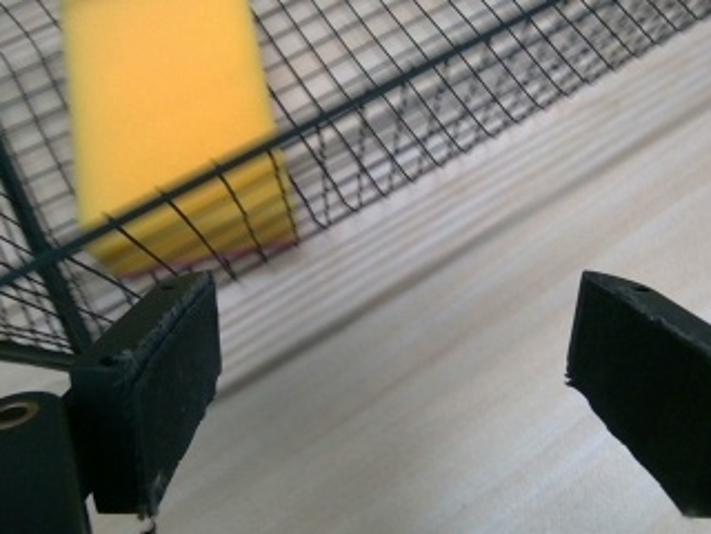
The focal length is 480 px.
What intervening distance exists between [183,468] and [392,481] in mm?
72

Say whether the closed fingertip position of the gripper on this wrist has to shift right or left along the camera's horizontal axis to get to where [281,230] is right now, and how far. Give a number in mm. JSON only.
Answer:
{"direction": "left", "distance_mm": 36}

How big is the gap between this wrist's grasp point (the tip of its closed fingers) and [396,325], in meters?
0.068

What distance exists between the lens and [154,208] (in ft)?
0.343

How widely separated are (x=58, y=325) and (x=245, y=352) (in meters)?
0.070

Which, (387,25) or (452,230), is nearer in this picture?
(452,230)

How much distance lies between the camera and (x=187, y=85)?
0.547ft

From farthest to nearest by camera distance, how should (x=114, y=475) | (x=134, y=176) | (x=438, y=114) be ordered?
(x=438, y=114) → (x=134, y=176) → (x=114, y=475)

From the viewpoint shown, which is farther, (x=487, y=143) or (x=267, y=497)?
(x=487, y=143)

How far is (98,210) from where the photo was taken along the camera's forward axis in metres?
0.154

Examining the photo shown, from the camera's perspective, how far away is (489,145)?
200 millimetres

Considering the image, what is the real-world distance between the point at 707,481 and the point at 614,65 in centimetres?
20.0

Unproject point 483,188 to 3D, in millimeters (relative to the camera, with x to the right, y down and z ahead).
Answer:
(51, -32, 195)

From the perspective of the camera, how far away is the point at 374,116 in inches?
8.01

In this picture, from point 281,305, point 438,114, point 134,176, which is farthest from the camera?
point 438,114

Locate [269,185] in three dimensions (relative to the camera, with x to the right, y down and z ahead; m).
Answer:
(-0.028, -0.026, 0.157)

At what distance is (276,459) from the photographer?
16.6cm

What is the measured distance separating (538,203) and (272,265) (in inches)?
4.27

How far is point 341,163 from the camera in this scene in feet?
0.647

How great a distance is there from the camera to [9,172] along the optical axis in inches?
7.69

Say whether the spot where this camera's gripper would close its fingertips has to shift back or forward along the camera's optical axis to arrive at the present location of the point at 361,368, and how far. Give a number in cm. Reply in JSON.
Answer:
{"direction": "forward", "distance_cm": 6.1}

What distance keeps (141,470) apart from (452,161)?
16.6 centimetres

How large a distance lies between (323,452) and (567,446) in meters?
0.085

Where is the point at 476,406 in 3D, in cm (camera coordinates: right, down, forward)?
(4.3, 4.9, 17.2)

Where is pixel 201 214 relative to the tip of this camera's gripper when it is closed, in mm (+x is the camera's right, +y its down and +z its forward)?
(-58, -24, 40)

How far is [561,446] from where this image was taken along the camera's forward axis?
0.552 feet

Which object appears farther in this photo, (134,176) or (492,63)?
(492,63)
